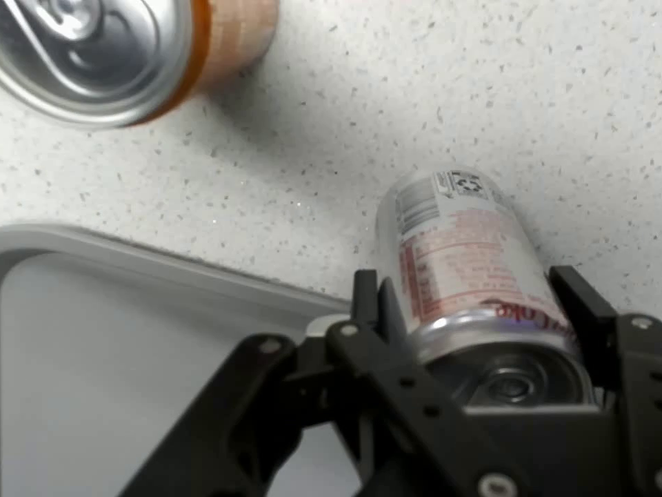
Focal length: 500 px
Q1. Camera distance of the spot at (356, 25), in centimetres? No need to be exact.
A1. Approximately 20 cm.

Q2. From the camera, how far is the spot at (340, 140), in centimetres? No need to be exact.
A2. Approximately 23 cm.

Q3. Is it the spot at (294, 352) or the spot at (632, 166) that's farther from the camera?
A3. The spot at (632, 166).

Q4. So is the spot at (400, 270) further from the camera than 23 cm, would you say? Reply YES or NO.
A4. NO.

